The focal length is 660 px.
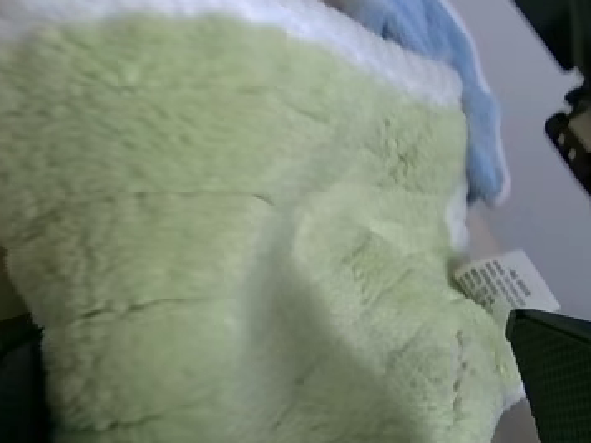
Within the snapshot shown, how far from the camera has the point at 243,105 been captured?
89 millimetres

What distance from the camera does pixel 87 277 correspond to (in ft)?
0.233

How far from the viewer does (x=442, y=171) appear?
0.169 metres

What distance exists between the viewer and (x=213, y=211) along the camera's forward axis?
0.082 meters

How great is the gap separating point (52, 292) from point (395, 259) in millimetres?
80

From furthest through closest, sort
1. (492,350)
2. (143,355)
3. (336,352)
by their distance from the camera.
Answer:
(492,350) > (336,352) > (143,355)

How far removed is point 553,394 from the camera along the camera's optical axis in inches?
3.57

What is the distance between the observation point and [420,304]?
13.3 centimetres

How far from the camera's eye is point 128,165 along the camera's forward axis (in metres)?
0.074

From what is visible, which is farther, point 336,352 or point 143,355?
point 336,352

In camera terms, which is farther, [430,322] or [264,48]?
[430,322]

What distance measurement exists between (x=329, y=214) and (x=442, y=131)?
5.8 centimetres

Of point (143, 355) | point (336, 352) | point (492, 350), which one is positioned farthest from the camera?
point (492, 350)

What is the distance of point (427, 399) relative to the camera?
0.121 meters

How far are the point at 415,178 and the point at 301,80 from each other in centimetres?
6.3

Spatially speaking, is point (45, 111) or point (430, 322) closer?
point (45, 111)

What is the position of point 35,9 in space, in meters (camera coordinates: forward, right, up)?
(0.078, -0.031, 0.026)

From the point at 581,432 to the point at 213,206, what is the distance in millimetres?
54

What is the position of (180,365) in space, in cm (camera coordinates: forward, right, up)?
(7.3, -1.3, -1.6)

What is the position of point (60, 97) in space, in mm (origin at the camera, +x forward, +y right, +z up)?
(73, -27, 14)

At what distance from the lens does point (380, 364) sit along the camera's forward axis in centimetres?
11.0

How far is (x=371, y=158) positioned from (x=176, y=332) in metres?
0.073
